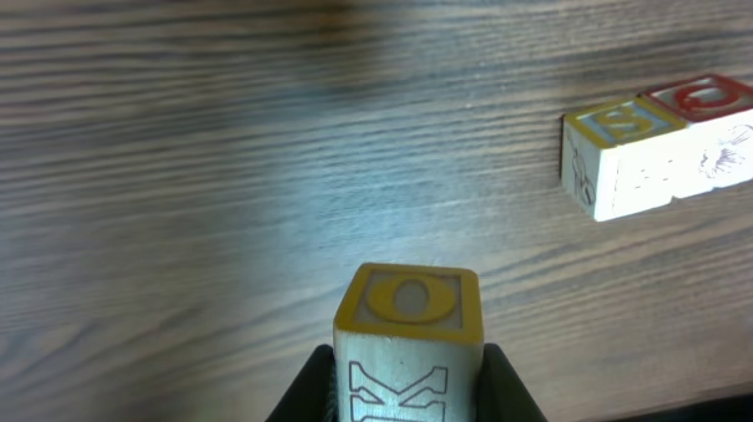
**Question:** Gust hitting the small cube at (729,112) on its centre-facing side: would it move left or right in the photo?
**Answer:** right

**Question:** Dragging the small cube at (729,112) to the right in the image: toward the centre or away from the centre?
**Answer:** away from the centre

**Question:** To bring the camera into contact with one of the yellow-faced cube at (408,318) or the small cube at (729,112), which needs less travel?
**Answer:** the yellow-faced cube

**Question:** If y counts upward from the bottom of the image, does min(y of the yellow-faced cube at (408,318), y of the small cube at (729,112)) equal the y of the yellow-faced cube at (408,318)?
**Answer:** yes

